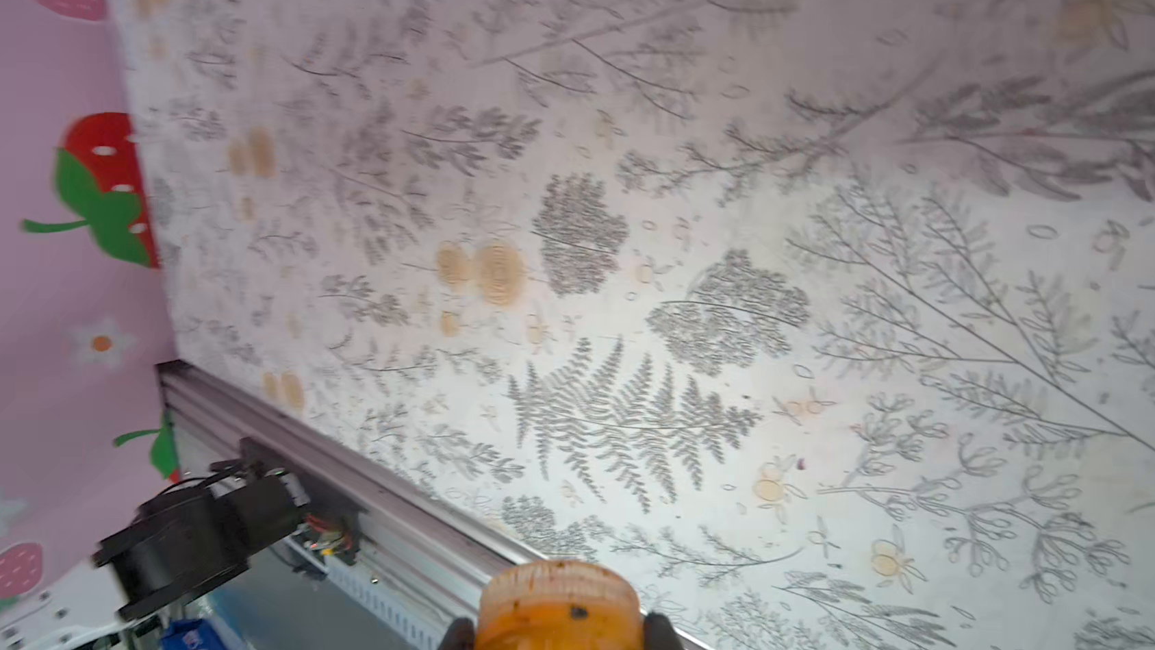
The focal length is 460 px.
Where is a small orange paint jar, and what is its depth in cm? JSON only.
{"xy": [557, 647], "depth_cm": 7.6}
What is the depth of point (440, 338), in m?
0.334
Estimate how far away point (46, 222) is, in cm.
50.5
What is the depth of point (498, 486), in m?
0.342
